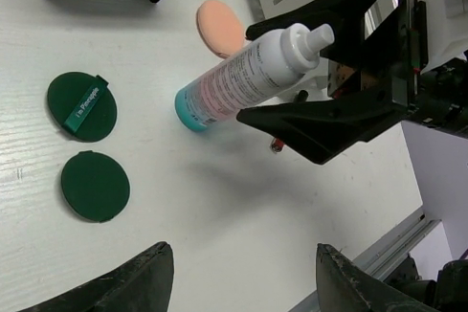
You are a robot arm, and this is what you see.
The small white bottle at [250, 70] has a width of 42 millimetres.
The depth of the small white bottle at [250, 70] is 280 millimetres.
